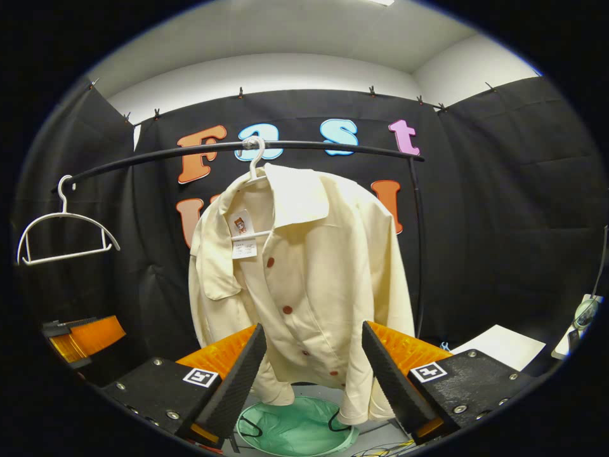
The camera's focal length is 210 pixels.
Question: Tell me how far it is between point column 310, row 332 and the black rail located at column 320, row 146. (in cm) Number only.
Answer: 40.6

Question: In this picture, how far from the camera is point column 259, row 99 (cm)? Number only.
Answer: 94.4

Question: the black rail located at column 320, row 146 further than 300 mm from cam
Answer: yes

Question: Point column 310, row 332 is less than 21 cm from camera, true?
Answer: no

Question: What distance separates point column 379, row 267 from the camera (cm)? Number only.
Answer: 27.0

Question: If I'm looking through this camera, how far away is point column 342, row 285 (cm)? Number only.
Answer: 27.6

